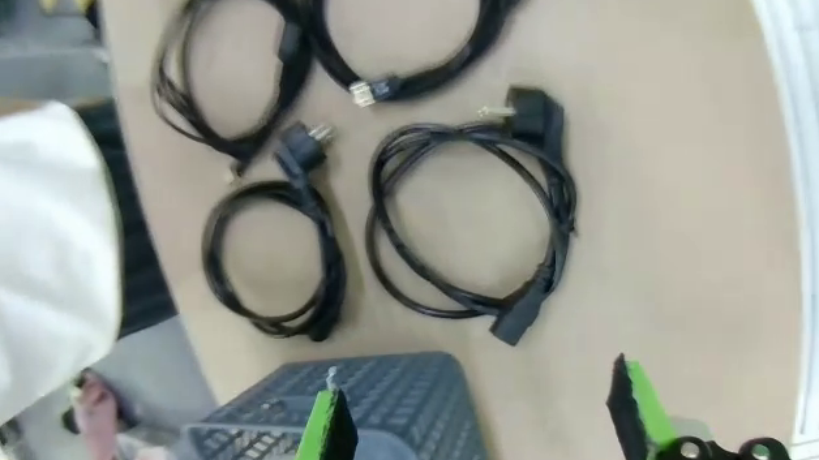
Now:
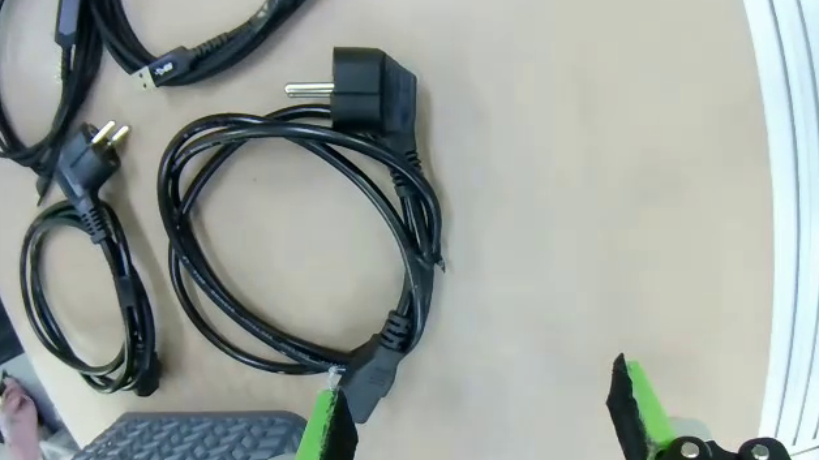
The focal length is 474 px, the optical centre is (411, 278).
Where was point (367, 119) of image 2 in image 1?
[533, 133]
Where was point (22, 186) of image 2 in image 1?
[209, 169]
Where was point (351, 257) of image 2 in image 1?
[510, 228]
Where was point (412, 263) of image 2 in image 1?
[556, 230]
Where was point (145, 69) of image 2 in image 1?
[364, 88]
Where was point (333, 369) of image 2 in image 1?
[488, 313]
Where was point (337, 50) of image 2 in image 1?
[511, 86]
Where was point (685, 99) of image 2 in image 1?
[731, 125]
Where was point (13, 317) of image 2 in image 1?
[178, 283]
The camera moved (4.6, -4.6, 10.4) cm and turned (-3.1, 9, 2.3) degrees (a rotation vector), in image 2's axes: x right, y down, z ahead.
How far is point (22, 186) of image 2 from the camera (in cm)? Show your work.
Same point in image 1: (209, 169)
Lens distortion: too large to triangulate
Depth by eye ~ 27.4 cm
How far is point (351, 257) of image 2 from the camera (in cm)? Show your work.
Same point in image 1: (510, 228)
Lens distortion: small
Corrected for the turn = (510, 228) rotated by (3.1, -9, -2.3) degrees = (432, 201)
Disparity in x = 432 - 351 = 81 px
Pixels from centre = 432 - 411 = 21 px
Depth = (focal length * move right - pixels from centre * move ahead) / disparity = (474 * 4.6 - 21 * 10.4) / 81 = (2180.4 - 218.4) / 81 = 1962 / 81 = 24.2 cm
